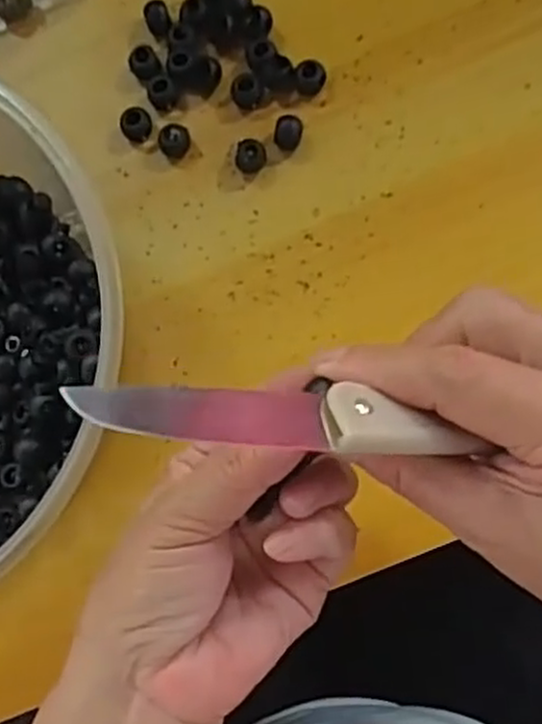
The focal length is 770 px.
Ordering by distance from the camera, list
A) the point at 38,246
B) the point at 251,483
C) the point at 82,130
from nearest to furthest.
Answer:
the point at 251,483 < the point at 38,246 < the point at 82,130

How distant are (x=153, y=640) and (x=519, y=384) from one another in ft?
0.441

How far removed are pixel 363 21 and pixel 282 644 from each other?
11.92 inches

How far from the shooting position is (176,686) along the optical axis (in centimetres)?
23.6

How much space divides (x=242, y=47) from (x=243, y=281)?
11.8 centimetres

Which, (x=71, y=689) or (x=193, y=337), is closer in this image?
(x=71, y=689)

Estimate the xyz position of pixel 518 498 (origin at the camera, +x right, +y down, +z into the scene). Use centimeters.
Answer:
(6.9, 3.8, 21.3)

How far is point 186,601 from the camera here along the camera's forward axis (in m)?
0.240

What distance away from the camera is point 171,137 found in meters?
0.388

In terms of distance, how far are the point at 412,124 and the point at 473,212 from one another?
5.3cm

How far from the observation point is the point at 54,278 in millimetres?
364

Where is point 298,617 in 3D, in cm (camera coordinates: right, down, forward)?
(0.9, 8.7, 25.7)

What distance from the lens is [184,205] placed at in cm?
38.9

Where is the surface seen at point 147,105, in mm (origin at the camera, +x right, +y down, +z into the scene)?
(-62, -129, 398)

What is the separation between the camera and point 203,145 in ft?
1.287

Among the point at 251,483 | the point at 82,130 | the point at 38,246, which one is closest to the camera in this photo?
the point at 251,483

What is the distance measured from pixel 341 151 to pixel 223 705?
26.1cm

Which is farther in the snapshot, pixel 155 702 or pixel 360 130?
pixel 360 130

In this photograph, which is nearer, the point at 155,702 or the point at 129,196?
the point at 155,702

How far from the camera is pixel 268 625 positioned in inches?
9.91

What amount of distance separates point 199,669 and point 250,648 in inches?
0.73

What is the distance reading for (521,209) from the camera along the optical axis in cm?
36.9

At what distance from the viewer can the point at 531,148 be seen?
0.376 m
